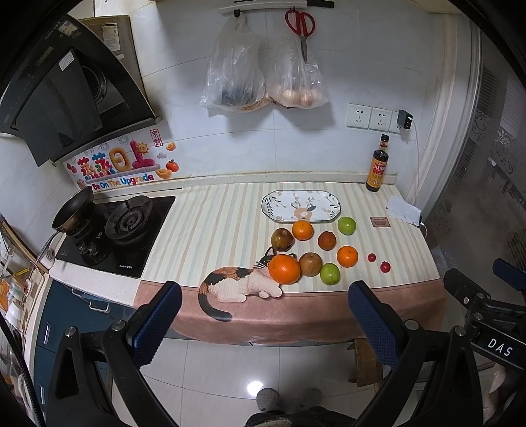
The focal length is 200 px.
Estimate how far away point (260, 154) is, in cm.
73.0
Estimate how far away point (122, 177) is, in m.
0.811
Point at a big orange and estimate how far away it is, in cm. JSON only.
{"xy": [284, 269], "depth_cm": 47.7}
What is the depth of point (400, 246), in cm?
55.0
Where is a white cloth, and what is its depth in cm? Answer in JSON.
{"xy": [403, 210], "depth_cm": 63.1}
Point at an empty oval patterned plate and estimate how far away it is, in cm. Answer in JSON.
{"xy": [276, 205], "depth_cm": 70.7}
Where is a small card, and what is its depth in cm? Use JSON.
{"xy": [380, 221], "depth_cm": 62.8}
